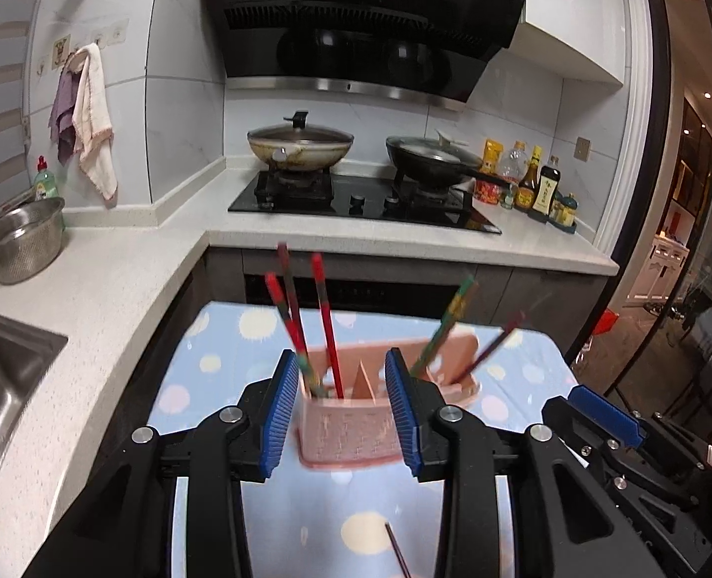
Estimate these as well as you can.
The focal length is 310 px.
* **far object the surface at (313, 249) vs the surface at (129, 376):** the surface at (313, 249)
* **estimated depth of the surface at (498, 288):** 80.8 centimeters
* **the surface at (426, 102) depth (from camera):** 96.2 centimeters
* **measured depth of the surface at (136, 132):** 47.0 centimeters
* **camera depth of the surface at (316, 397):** 23.1 centimeters
